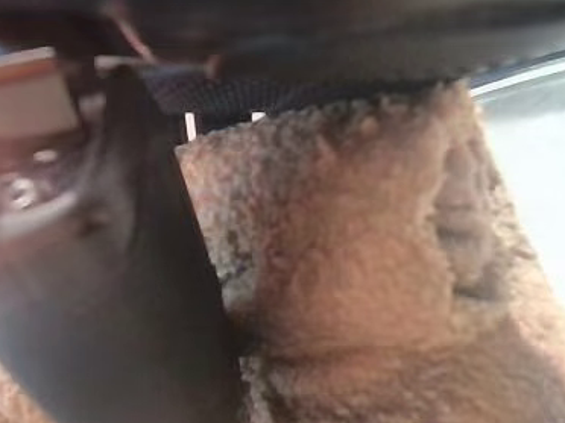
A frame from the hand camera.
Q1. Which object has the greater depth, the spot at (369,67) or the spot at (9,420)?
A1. the spot at (9,420)

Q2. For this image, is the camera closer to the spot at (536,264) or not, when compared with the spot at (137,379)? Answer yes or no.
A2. no

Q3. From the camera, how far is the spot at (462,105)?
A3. roughly 3.0 inches

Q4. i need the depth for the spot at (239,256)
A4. roughly 3.2 inches

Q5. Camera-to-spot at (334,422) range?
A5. roughly 2.9 inches

